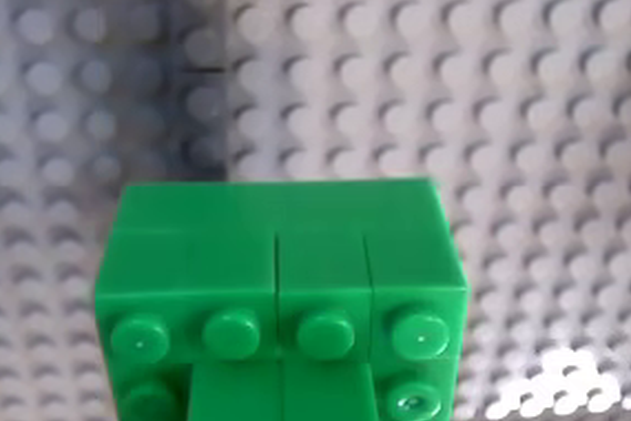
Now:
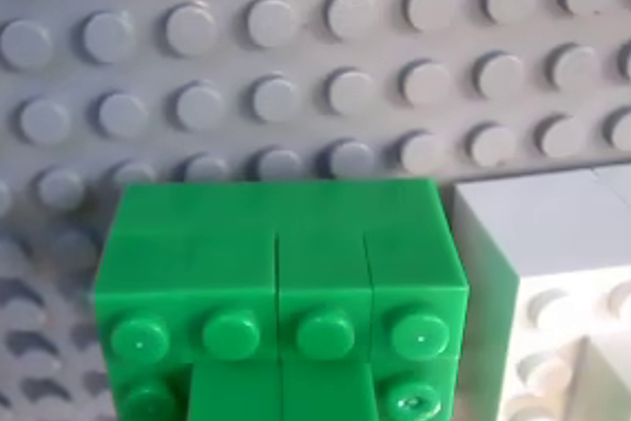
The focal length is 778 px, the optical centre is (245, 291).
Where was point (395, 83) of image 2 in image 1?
out of view
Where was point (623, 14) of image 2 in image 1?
out of view
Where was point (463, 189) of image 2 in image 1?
out of view
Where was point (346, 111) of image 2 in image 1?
out of view
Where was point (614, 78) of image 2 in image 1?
out of view
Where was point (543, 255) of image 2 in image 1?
out of view
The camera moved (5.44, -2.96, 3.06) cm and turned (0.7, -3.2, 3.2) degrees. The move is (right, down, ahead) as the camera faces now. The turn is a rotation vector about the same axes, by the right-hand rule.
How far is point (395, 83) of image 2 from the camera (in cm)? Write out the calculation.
In image 1: out of view, so can't triangulate
Depth by eye ≈ 7.9 cm
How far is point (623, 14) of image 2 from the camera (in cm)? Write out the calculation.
In image 1: out of view, so can't triangulate
Depth by eye ≈ 7.7 cm
